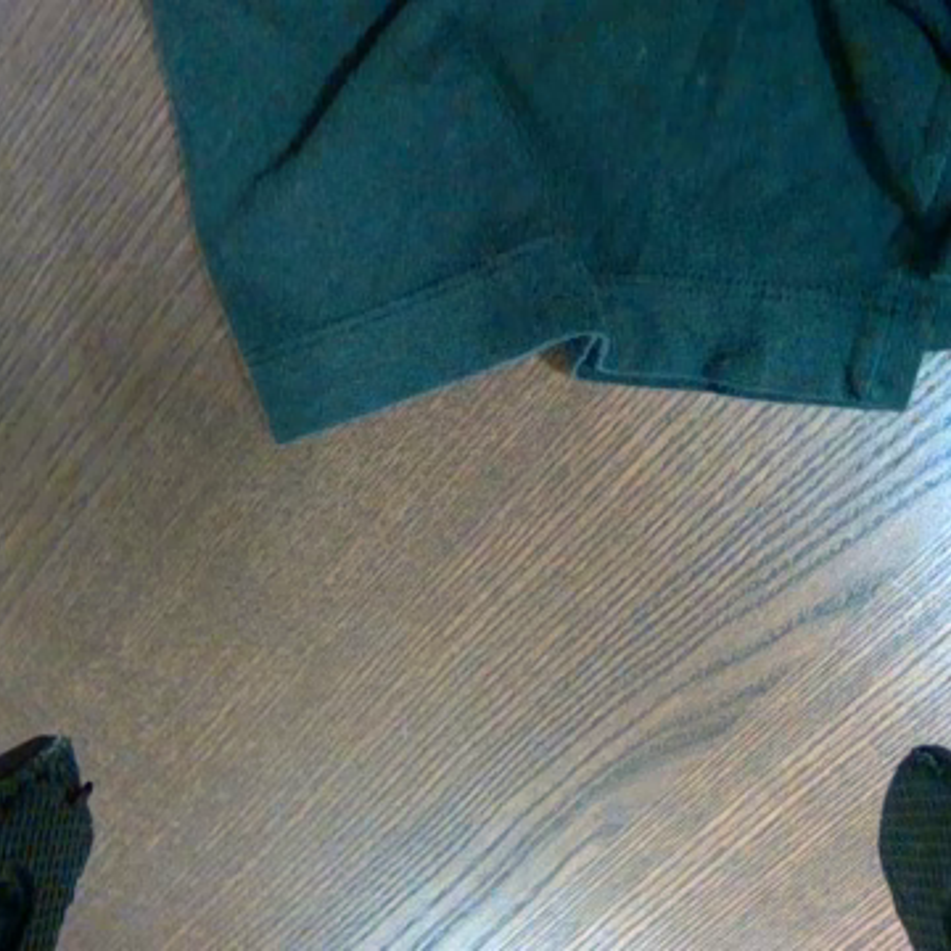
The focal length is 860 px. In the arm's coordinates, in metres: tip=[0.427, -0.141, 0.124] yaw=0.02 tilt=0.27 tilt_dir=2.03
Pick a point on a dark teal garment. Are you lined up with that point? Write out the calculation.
Dark teal garment: at (751, 196)
Where the gripper would land: (544, 514)
Error right in the picture ≈ 0.047 m
Error up in the picture ≈ 0.078 m
Picture right, in the arm's axes = (cos(yaw), sin(yaw)) = (cos(0.02), sin(0.02)) = (1.000, 0.020)
Picture up, in the arm's axes = (-sin(yaw), cos(yaw)) = (-0.020, 1.000)
Move = error right * picture right + error up * picture up = 0.047 * (1.000, 0.020) + 0.078 * (-0.020, 1.000) = (0.045, 0.079) m
Goal = tip + move = (0.427, -0.141) + (0.045, 0.079) = (0.472, -0.062) m
Distance to move = sqrt(0.045^2 + 0.079^2) = 0.091 m
Lined up (within 0.02 m)? 0.091 >= 0.02, so no
